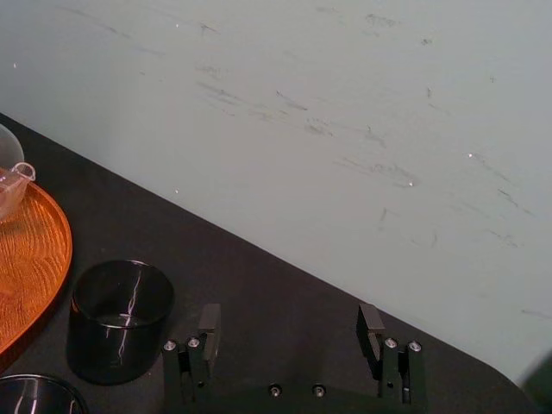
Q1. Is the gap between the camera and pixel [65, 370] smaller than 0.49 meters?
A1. yes

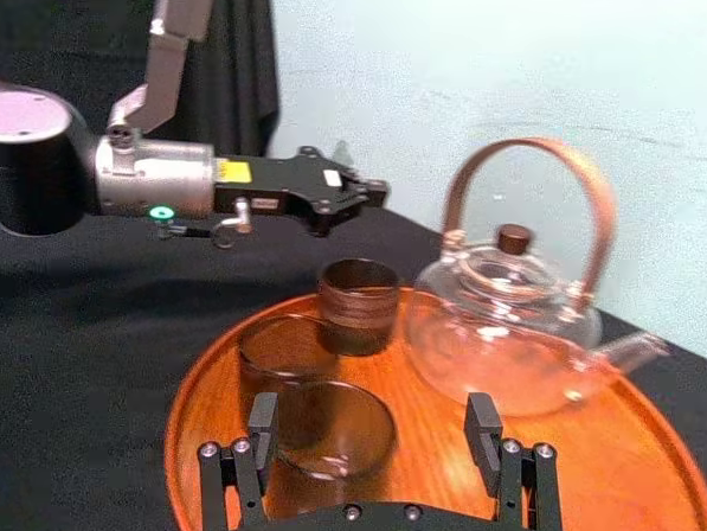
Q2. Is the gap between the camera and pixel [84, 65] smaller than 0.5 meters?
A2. no

